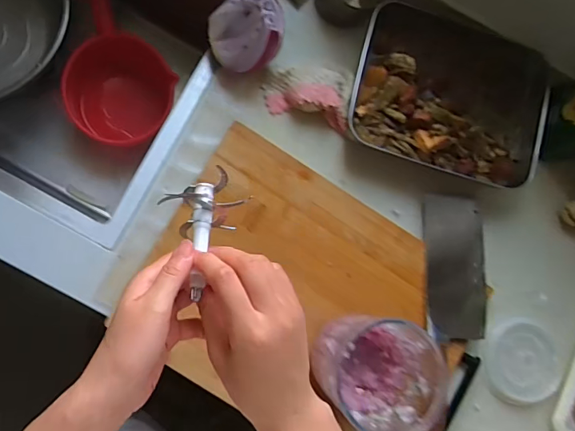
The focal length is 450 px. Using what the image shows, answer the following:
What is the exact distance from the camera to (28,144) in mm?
689

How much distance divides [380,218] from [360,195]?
3.9 cm

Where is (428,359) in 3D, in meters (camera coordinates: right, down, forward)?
(0.142, 0.152, 0.516)

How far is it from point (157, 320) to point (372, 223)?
38.1 centimetres

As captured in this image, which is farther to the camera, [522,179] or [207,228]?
[522,179]

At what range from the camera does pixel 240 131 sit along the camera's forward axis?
1.819ft

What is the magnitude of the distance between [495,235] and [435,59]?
0.929 ft

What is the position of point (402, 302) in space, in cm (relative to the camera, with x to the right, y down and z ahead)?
(13.4, 10.7, 59.7)

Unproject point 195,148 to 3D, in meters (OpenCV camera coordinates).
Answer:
(-0.119, -0.085, 0.547)

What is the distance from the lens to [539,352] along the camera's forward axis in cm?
68.8

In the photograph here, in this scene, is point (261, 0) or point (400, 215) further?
point (400, 215)

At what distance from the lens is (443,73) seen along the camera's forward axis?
0.650 metres

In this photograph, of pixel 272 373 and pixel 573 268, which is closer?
pixel 272 373

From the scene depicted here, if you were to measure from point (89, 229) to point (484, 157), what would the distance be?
529mm

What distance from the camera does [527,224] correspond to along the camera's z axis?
2.343 feet

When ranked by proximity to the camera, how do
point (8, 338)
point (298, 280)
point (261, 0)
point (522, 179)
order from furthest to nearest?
point (8, 338) → point (522, 179) → point (298, 280) → point (261, 0)

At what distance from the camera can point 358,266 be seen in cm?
59.5

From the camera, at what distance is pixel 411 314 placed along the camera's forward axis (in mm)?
597

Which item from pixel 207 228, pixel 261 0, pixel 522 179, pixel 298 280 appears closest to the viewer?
pixel 207 228

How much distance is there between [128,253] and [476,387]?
49.1 centimetres

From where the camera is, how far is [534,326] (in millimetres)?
693

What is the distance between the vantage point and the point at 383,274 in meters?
0.600

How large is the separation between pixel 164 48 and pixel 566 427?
2.796ft
